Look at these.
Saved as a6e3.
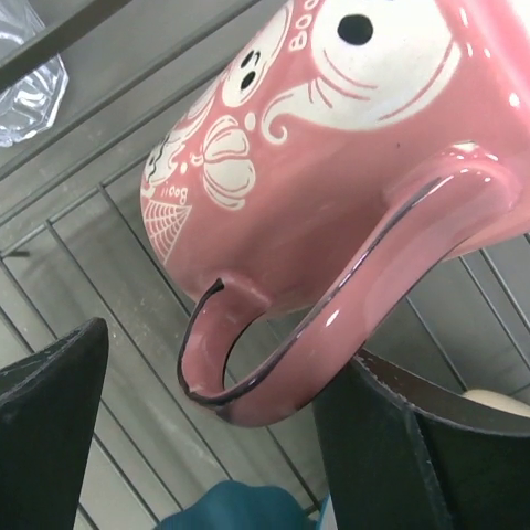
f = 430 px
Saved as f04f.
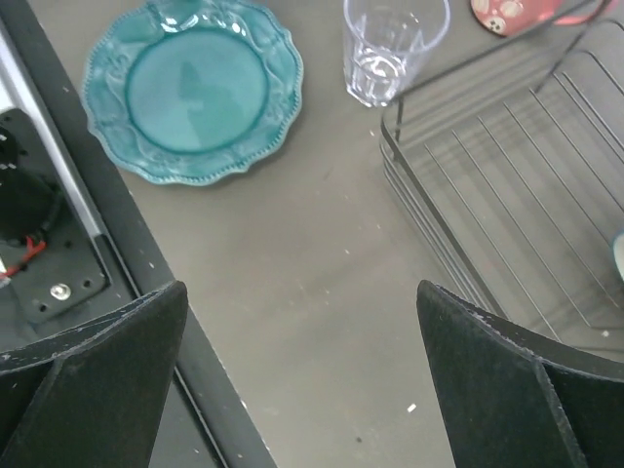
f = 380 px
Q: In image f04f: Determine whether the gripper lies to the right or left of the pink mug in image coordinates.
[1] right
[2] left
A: 2
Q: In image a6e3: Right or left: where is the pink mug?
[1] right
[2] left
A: 1
